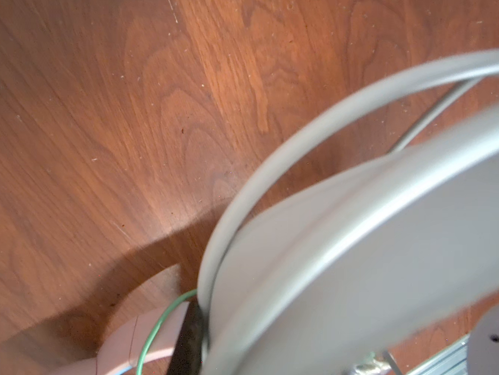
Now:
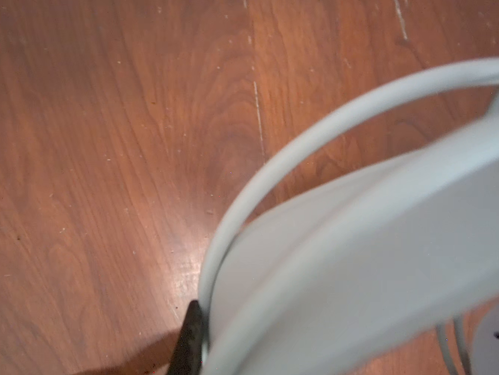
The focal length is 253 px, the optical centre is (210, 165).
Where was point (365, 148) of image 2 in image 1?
out of view
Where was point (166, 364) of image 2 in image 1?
on the gripper
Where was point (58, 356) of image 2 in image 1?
[2, 312]
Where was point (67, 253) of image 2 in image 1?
out of view
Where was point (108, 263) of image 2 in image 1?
[21, 191]
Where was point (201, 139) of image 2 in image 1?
[86, 2]
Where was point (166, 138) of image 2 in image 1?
[38, 8]
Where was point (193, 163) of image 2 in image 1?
[86, 39]
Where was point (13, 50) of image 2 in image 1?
out of view
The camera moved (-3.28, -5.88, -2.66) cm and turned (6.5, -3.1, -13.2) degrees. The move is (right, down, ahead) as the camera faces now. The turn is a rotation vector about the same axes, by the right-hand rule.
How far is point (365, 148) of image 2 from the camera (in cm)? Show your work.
In image 1: out of view, so can't triangulate
Estimated depth ≈ 18.5 cm
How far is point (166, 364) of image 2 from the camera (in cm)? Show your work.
In image 1: it moves with the camera, so can't triangulate
Estimated depth ≈ 6.9 cm
